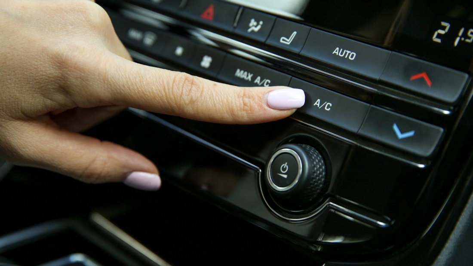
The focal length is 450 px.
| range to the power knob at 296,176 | 18 cm. |
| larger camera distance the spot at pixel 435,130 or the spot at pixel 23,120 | The spot at pixel 23,120. |
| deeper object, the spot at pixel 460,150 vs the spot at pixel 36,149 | The spot at pixel 36,149. |
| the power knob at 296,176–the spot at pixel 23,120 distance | 13 cm. |
